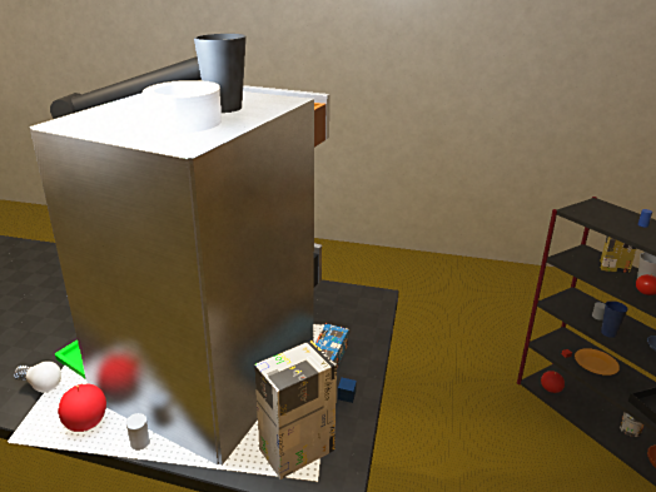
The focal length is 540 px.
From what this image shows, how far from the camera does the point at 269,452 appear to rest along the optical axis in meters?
0.835

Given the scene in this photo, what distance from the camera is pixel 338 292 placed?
4.174ft

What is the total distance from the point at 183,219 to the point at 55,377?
1.666ft

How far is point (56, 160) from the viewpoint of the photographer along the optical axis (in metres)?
0.706

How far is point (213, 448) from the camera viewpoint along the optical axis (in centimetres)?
82.9

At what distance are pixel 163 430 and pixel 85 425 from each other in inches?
4.93

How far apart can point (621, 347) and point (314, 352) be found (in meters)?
1.531

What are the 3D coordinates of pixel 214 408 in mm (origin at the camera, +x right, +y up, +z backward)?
(-167, -237, -790)

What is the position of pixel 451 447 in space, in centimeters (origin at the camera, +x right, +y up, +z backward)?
(43.8, -72.7, -207.1)

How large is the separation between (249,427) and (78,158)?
513mm

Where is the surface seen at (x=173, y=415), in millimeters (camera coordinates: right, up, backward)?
(-243, -264, -841)

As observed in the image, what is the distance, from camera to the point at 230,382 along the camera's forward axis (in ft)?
2.653

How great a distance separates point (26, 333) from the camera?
1099 mm

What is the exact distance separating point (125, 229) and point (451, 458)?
5.532 ft

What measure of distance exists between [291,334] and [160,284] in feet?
1.049

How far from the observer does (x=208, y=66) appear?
0.738 meters

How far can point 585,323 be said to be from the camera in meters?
2.071

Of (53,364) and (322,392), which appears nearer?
(322,392)

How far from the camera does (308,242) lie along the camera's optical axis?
0.955 m
